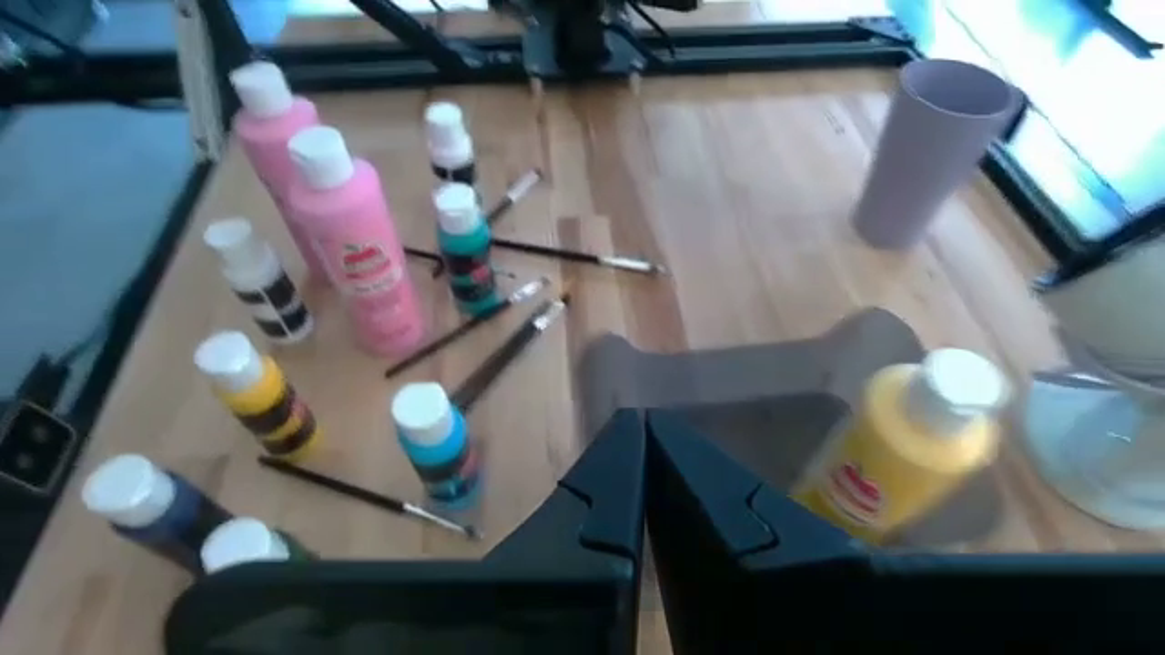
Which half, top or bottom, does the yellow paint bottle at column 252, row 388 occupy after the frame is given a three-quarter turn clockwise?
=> bottom
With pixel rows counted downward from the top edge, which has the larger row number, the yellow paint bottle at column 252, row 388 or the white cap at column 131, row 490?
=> the white cap
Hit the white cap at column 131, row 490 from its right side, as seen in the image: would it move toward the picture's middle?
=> no
